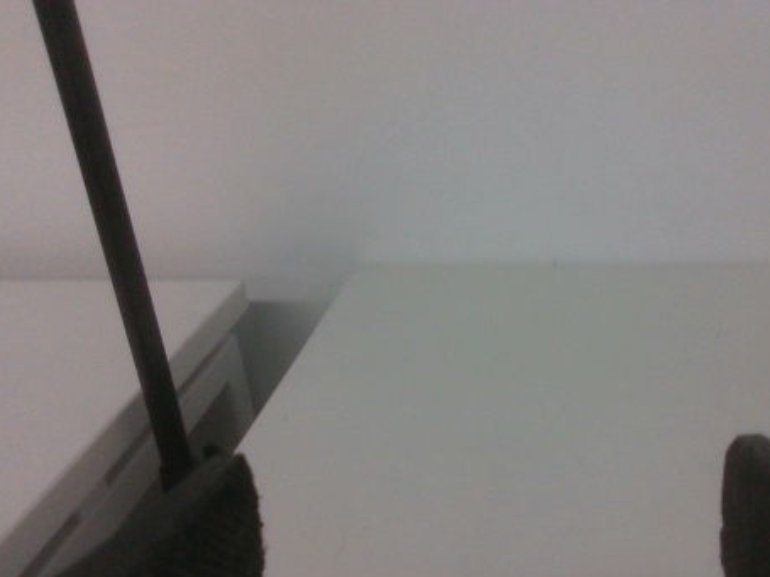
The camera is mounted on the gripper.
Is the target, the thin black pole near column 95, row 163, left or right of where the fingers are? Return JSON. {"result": "left"}
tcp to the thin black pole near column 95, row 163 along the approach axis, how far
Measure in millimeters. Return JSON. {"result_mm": 319}
